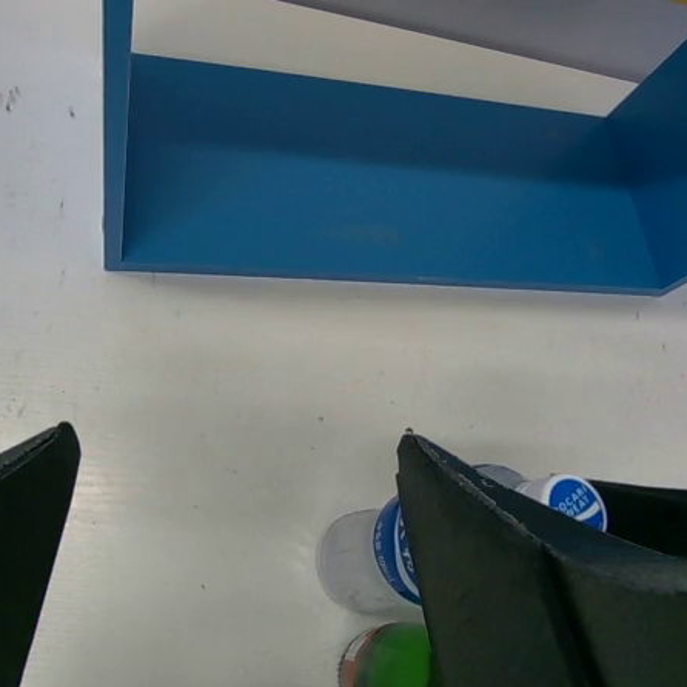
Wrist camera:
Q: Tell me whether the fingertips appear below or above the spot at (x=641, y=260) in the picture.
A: below
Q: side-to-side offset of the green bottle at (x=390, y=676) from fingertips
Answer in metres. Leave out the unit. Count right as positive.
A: +0.076
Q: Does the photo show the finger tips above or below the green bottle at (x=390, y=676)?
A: above
